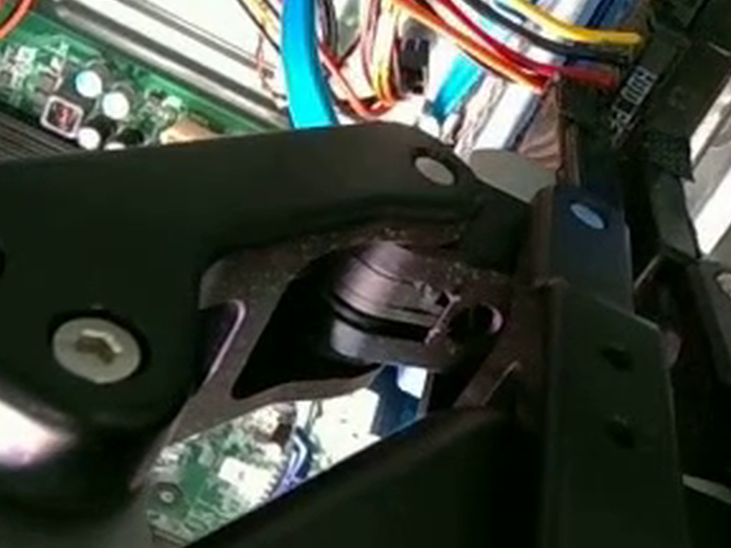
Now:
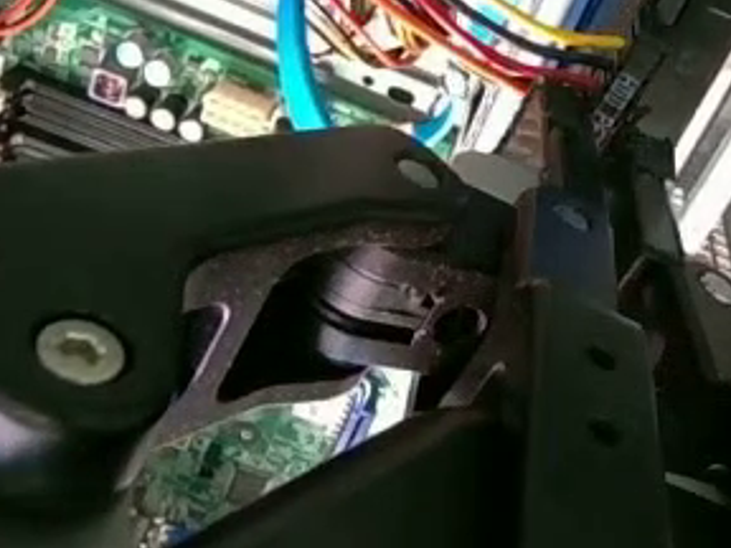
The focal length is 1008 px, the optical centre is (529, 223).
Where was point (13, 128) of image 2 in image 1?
out of view
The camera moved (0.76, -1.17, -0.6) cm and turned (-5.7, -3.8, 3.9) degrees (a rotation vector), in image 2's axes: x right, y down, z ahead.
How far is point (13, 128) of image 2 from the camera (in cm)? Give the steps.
Same point in image 1: out of view, so can't triangulate
Estimated depth ~ 32.6 cm
